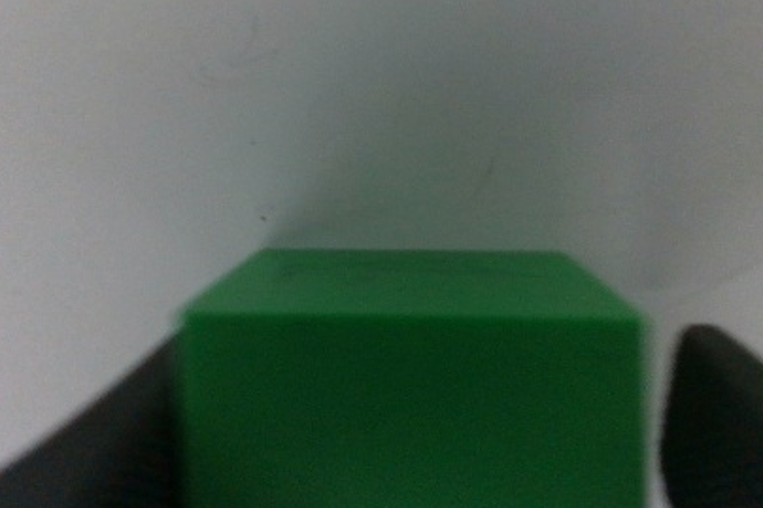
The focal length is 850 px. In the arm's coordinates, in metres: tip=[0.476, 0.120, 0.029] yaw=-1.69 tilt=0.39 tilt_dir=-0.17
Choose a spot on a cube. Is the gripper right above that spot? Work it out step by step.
Cube: pixel (412, 376)
Where the gripper would land: (436, 402)
Offset right in the image ≈ -0.005 m
Offset up in the image ≈ 0.010 m
Image right, in the arm's axes = (cos(yaw), sin(yaw)) = (cos(-1.69), sin(-1.69)) = (-0.119, -0.993)
Image up, in the arm's axes = (-sin(yaw), cos(yaw)) = (0.993, -0.119)
Move = offset right × image right + offset up × image up = -0.005 × (-0.119, -0.993) + 0.010 × (0.993, -0.119) = (0.011, 0.004) m
Goal = tip + move = (0.476, 0.120) + (0.011, 0.004) = (0.487, 0.124) m
Length of the move = √(0.011² + 0.004²) = 0.012 m
Lined up (within 0.02 m)? 0.012 < 0.02, so yes
